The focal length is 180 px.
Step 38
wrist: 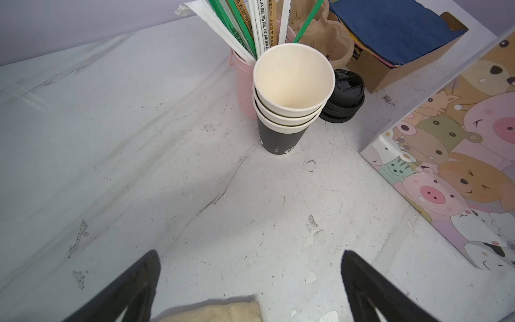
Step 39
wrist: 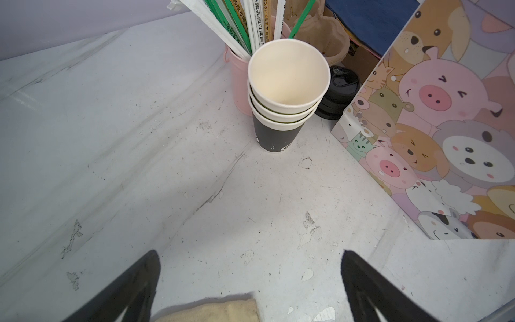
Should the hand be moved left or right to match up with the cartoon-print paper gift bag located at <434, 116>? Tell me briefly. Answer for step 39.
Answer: From what I can see, right.
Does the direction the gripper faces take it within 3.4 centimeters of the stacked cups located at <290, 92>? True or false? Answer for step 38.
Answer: false
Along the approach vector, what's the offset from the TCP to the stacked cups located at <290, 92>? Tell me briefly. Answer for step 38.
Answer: Approximately 20.3 centimeters.
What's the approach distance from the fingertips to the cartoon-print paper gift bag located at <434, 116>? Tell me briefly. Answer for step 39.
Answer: About 11.8 centimeters, forward only.
